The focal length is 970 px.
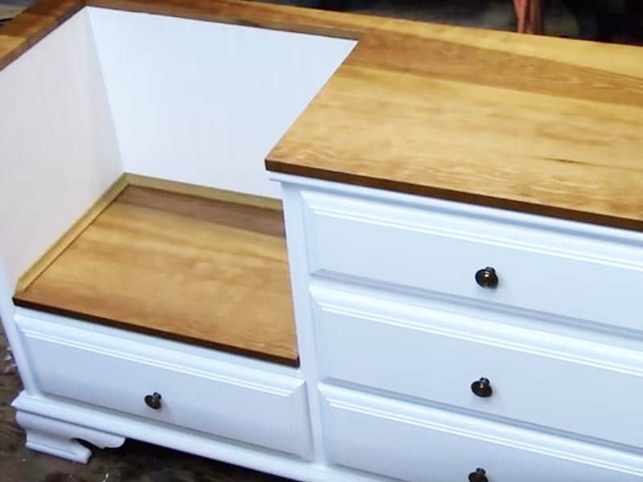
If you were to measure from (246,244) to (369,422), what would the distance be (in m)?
0.35

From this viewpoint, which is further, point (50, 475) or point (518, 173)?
point (50, 475)

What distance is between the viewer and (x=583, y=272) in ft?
3.31

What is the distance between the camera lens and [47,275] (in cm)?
143

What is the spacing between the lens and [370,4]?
1.72m

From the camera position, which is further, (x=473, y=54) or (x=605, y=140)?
(x=473, y=54)

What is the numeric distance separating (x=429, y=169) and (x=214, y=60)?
548 millimetres

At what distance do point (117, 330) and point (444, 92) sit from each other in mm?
555

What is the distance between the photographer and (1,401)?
1.70 meters

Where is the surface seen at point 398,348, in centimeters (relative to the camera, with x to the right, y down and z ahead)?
(9, 13, 118)

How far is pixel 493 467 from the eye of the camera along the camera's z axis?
126 cm

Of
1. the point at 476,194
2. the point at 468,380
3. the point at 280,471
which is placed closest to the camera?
the point at 476,194

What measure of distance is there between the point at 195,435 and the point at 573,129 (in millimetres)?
726

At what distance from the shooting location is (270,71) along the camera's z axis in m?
1.43

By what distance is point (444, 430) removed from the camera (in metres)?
1.25

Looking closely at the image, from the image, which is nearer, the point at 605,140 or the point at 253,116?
the point at 605,140

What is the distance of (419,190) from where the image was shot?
1.01m

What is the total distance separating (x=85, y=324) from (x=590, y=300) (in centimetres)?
71

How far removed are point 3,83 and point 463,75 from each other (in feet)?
1.98

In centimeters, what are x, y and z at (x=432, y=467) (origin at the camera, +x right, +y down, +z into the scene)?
(15, 30, 130)

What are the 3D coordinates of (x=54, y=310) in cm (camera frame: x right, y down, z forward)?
(-37, 10, 137)

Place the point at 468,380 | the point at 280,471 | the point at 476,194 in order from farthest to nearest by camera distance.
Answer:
1. the point at 280,471
2. the point at 468,380
3. the point at 476,194

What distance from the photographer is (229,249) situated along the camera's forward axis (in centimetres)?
146
